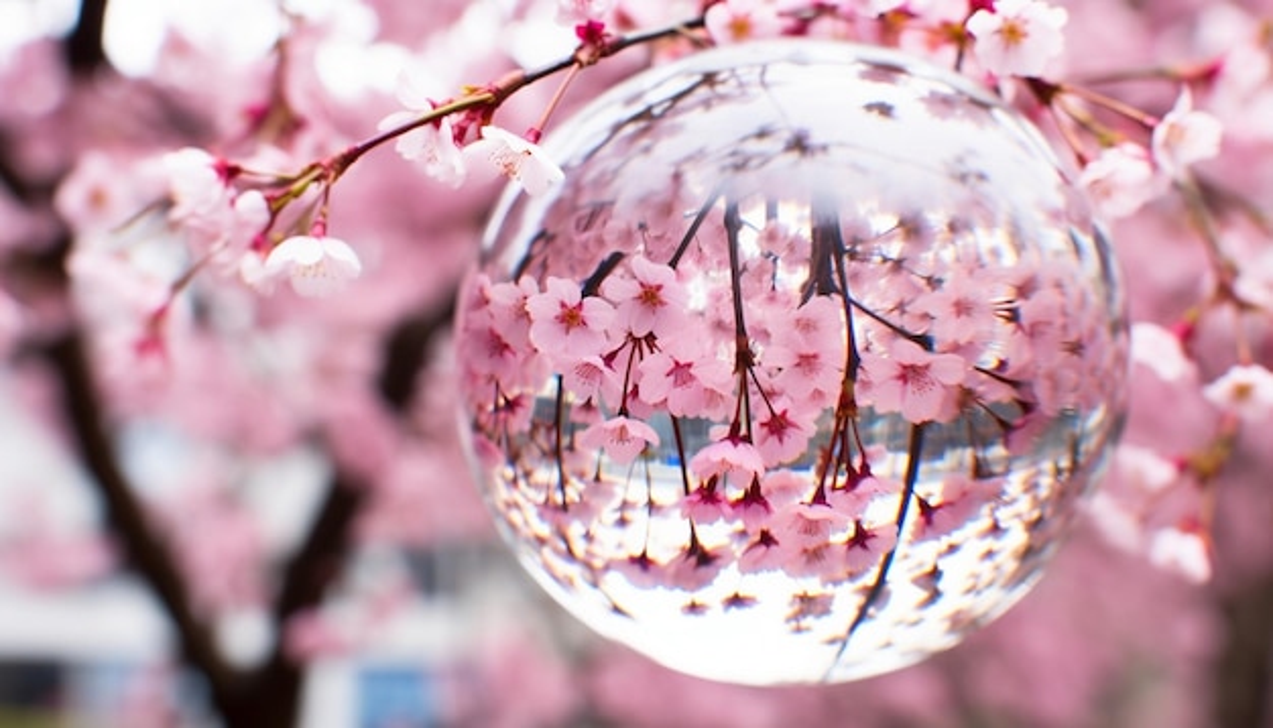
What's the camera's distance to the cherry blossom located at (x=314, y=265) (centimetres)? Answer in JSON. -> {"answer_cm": 55.0}
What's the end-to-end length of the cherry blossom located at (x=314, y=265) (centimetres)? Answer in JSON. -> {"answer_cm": 2.6}
